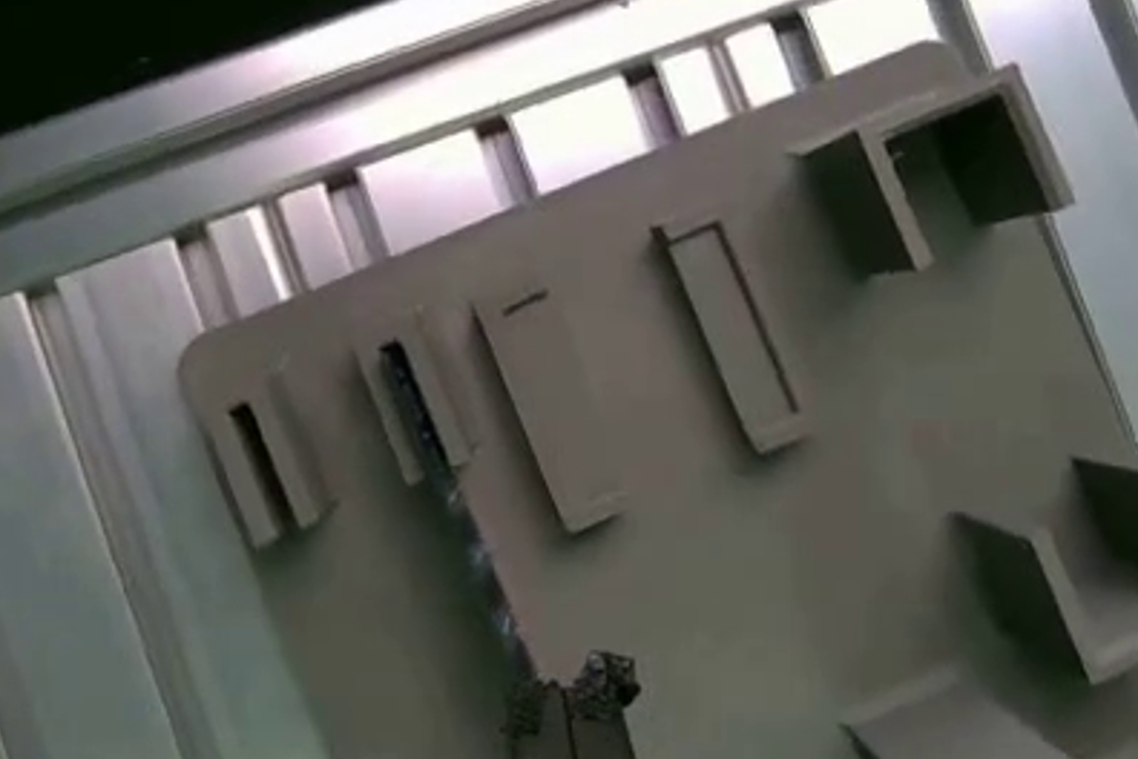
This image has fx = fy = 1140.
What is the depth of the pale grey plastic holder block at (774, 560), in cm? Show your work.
True span ~ 20.7 cm
Edge pixels: (328, 735), (1123, 424)
Span in pixels = sqrt((1123 - 328)**2 + (735 - 424)**2) = 854 px
Depth = focal length * true span / span in pixels = 1140 * 20.7 / 854 = 27.6 cm
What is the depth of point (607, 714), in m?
0.15
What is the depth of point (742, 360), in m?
0.27
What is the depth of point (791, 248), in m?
0.28
